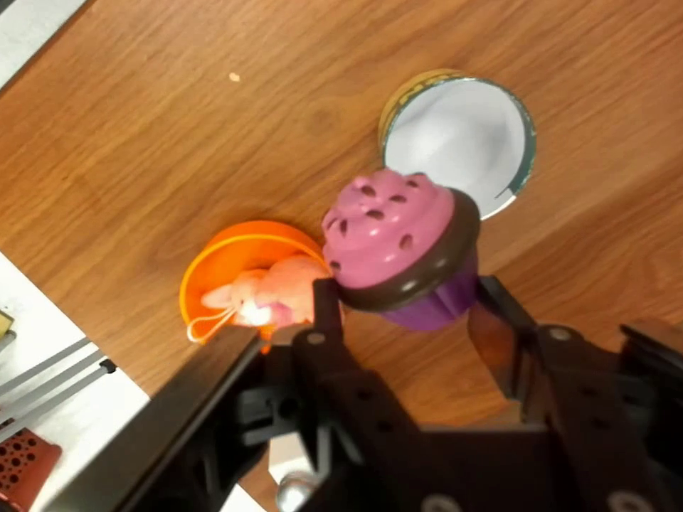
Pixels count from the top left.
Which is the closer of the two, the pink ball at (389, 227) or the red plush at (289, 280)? Pretty sure it's the pink ball.
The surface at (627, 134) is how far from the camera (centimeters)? The surface at (627, 134) sits about 27.5 centimeters away.
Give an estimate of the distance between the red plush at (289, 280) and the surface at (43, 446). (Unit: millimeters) It comes to 1388 millimeters.
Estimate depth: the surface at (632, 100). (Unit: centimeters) Somewhere near 26.8 centimeters.
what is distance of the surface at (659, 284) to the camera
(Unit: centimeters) About 30.6 centimeters.
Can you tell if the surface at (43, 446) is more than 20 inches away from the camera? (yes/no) Yes
